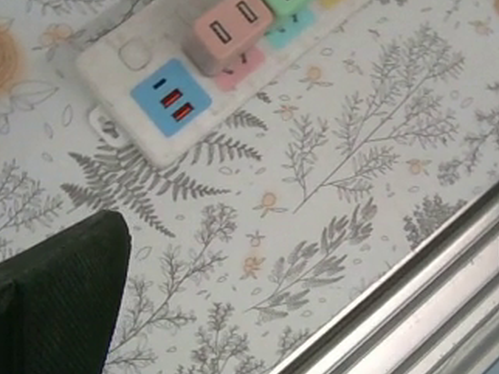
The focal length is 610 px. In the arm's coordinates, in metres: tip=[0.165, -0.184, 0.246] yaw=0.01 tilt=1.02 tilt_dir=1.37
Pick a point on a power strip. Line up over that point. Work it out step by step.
Power strip: at (138, 58)
Where the gripper would land: (192, 223)
Gap right in the image ≈ -0.036 m
Gap up in the image ≈ 0.091 m
Image right, in the arm's axes = (cos(yaw), sin(yaw)) = (cos(0.01), sin(0.01)) = (1.000, 0.010)
Image up, in the arm's axes = (-sin(yaw), cos(yaw)) = (-0.010, 1.000)
Move = gap right · image right + gap up · image up = -0.036 · (1.000, 0.010) + 0.091 · (-0.010, 1.000) = (-0.037, 0.091) m
Target = tip + move = (0.165, -0.184) + (-0.037, 0.091) = (0.128, -0.093) m
Distance to move = √((-0.037)² + 0.091²) = 0.098 m
Lined up before moving (within 0.02 m)? 0.098 ≥ 0.02, so no
